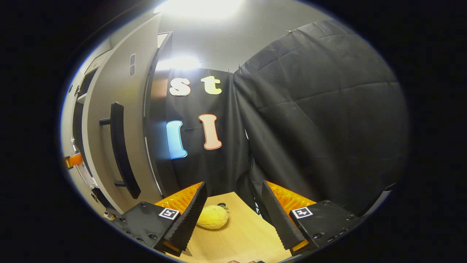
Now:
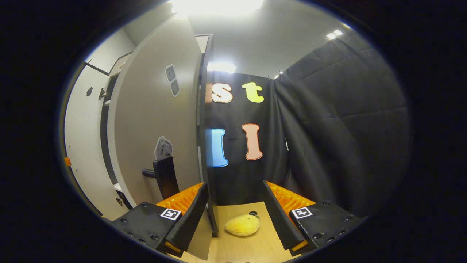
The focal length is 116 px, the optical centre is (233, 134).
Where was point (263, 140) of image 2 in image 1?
[221, 130]
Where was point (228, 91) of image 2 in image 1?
[187, 84]
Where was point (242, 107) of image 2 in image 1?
[200, 99]
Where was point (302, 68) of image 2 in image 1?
[259, 59]
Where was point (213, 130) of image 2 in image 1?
[170, 122]
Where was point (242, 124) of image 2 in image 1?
[199, 114]
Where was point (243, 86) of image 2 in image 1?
[202, 80]
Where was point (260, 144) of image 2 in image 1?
[219, 134]
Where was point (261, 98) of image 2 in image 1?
[219, 90]
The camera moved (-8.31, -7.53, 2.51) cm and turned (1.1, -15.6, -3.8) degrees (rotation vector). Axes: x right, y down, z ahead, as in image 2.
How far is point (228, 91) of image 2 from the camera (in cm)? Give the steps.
Same point in image 1: (187, 84)
Lens distortion: too large to triangulate
Depth by eye ≈ 96.6 cm
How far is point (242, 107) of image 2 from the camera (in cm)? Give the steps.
Same point in image 1: (200, 99)
Lens distortion: too large to triangulate
Depth by eye ≈ 96.2 cm
